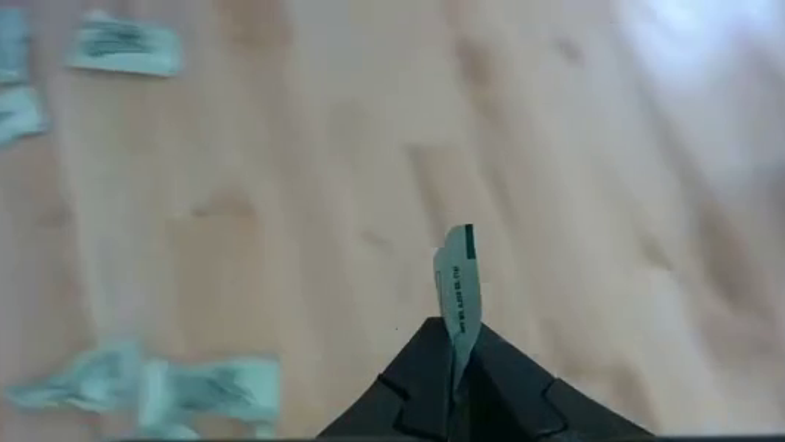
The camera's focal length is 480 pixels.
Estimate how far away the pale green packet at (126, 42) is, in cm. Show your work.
Real size ≈ 5.3 cm
Endpoints: (78, 38), (180, 48)
Size in the image = √((180 - 78)² + (48 - 38)²) = 102 px
Depth = focal length × real size / size in the image = 480 × 5.3 / 102 = 24.9 cm
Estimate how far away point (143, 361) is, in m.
0.226
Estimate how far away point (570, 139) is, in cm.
29.7
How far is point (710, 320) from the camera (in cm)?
28.1
